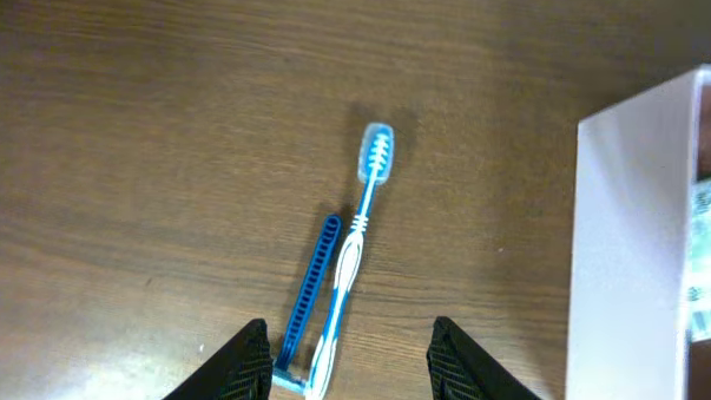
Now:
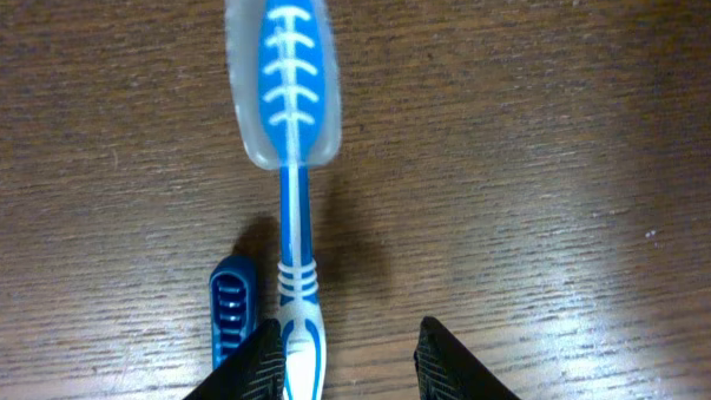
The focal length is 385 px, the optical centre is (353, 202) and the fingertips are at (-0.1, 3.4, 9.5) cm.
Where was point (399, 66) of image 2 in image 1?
[412, 163]
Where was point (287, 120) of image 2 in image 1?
[374, 166]
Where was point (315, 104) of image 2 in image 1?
[384, 164]
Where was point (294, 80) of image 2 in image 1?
[380, 155]
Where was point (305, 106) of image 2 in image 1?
[381, 164]
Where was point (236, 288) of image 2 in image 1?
[334, 225]
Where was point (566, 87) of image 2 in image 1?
[471, 183]
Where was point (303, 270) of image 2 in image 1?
[365, 219]
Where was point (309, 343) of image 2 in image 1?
[356, 252]
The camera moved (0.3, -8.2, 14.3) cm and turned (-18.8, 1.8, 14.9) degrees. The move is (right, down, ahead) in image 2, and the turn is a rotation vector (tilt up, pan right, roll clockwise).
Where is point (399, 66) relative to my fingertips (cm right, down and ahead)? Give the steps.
Match in image 1: (412, 163)
Lens distortion: too large to triangulate
Depth ≈ 9.0 cm
Right of the camera = (x - centre x) × depth / focal length = (399 - 353) × 9.0 / 385 = 1.1 cm
Down from the camera = (y - centre y) × depth / focal length = (66 - 202) × 9.0 / 385 = -3.2 cm
From the fingertips = (right, down, depth) - fingertips = (1.1, -3.2, 9.0) - (-0.1, 3.4, 9.5) = (1.2, -6.6, -0.5) cm
Between the fingers? no
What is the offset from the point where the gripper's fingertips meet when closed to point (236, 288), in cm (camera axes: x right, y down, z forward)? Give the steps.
Match in image 1: (334, 225)
Lens distortion: small
Corrected for the turn = (334, 225) rotated by (18.8, -1.8, -14.9) degrees = (311, 103)
Shift in y = 103 - 288 = -185 px
Pixels from centre = 103 - 202 = -99 px
Depth = (focal length × move down - pixels from centre × move ahead) / shift = (385 × (-8.2) - (-99) × 14.3) / (-185) = (-3157 - (-1415.7)) / (-185) = -1741.3 / (-185) = 9.4 cm
Right of the camera = (x - centre x) × depth / focal length = (236 - 353) × 9.4 / 385 = -2.9 cm
Down from the camera = (y - centre y) × depth / focal length = (288 - 202) × 9.4 / 385 = 2.1 cm
From the fingertips = (right, down, depth) - fingertips = (-2.9, 2.1, 9.4) - (-0.1, 3.4, 9.5) = (-2.8, -1.3, -0.1) cm
Between the fingers? maybe
